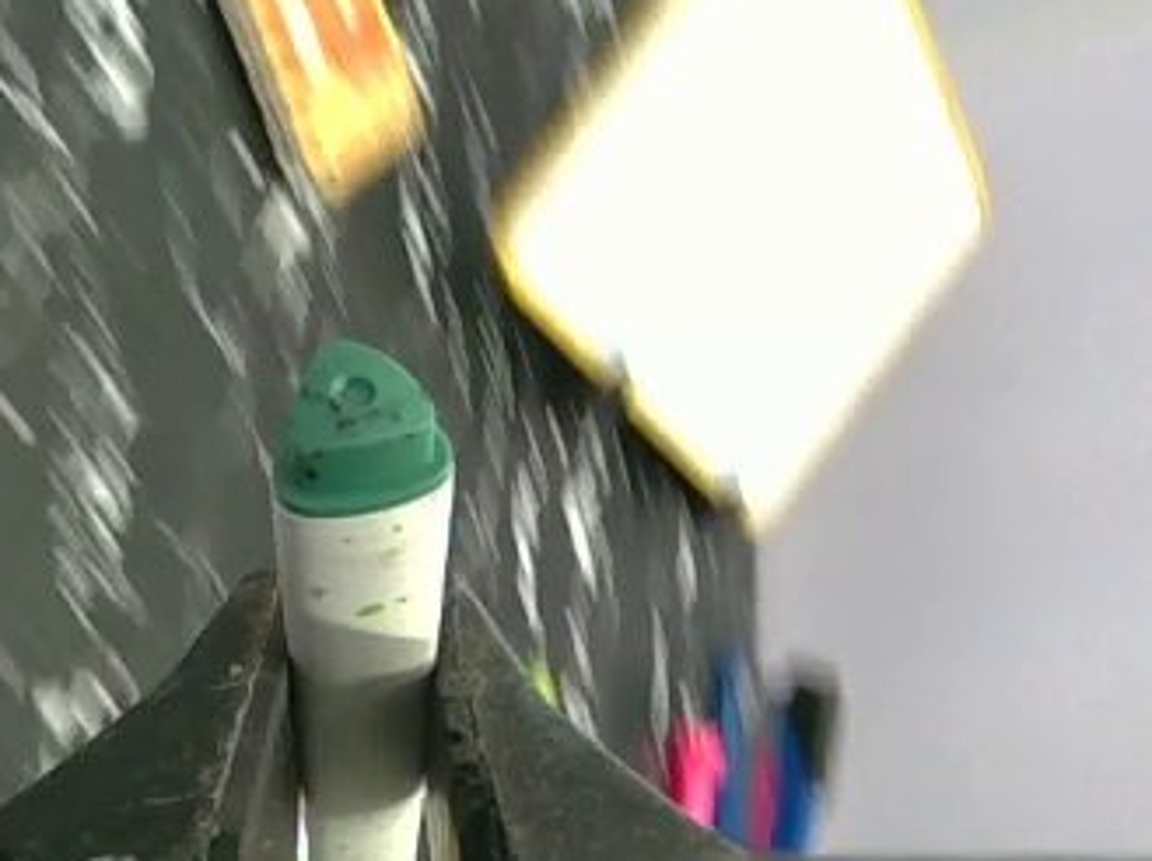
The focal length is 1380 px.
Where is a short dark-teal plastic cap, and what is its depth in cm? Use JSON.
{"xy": [362, 442], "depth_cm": 10.9}
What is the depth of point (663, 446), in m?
0.686
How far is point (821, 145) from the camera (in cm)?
58.5
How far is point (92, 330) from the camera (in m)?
0.359
